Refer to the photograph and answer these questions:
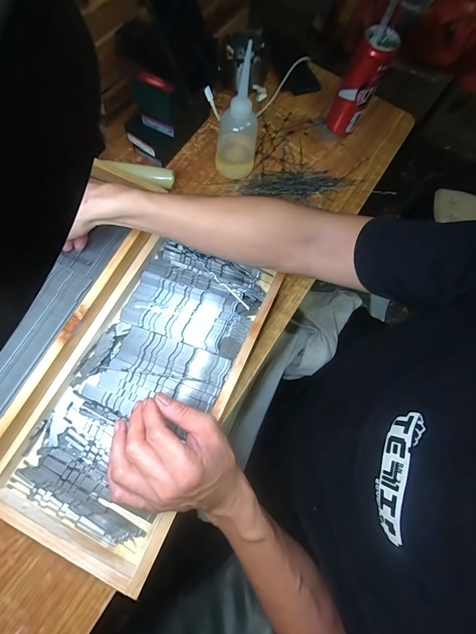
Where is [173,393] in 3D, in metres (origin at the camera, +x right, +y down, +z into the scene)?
(-0.081, 0.093, 0.373)

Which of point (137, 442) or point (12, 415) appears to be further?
point (12, 415)

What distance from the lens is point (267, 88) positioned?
1.838ft

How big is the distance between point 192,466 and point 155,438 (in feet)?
0.14

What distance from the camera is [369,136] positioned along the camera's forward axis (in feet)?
1.84

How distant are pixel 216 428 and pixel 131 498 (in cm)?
9.8

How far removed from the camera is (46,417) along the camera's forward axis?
35.8 centimetres

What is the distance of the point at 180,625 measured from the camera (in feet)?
2.06

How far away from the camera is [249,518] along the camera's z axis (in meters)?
0.33

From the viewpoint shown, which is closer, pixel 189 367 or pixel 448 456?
pixel 448 456

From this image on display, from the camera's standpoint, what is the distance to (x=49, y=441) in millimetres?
350

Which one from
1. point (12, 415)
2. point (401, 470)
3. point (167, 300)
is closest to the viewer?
point (401, 470)

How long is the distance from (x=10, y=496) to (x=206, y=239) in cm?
35.2

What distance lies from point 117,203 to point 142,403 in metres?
0.21

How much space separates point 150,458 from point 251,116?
1.467 feet

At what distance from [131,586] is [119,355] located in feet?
0.76

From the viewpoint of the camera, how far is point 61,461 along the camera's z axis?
1.124 feet

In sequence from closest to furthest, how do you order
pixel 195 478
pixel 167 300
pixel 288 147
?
pixel 195 478, pixel 167 300, pixel 288 147

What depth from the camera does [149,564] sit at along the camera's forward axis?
314mm

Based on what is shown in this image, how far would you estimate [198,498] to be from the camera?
0.29m

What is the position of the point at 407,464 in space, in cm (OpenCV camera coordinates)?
(12.8, 11.2, 24.0)

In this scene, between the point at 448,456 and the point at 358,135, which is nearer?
the point at 448,456

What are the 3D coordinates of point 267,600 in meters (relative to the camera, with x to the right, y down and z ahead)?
(0.029, 0.293, 0.332)
